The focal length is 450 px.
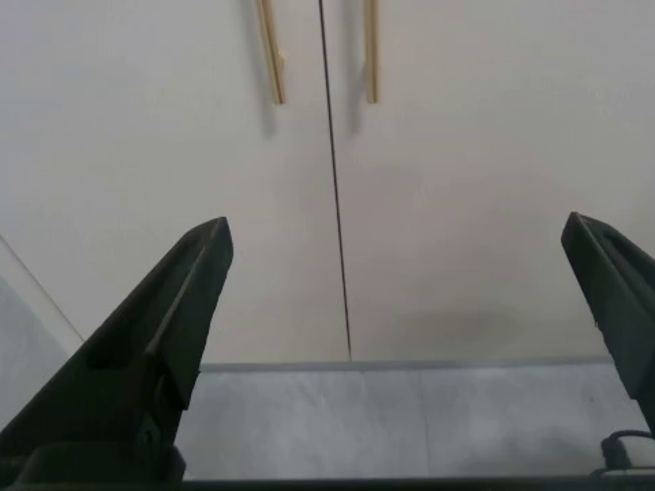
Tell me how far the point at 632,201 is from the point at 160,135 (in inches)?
18.92

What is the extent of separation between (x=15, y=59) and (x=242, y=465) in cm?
63.1

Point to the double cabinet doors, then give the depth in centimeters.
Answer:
[328,177], 43.9 centimeters

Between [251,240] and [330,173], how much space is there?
0.425 feet

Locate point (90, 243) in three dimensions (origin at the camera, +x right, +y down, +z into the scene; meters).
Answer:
(-0.263, -0.002, 0.518)

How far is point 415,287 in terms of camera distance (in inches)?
22.20

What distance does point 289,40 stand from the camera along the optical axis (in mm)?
347

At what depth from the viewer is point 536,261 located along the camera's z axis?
1.713 ft

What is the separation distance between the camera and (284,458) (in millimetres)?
733

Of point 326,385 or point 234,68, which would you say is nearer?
point 234,68

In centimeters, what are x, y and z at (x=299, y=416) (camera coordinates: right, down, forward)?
(-4.9, 29.9, 78.0)

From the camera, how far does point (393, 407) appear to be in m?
0.774

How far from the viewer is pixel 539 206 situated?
1.506 ft

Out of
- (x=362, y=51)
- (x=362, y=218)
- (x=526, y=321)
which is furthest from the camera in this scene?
(x=526, y=321)

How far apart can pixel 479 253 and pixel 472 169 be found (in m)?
0.126

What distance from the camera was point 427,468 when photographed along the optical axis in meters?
0.697

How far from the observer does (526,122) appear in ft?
1.270

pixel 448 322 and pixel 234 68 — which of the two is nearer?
pixel 234 68
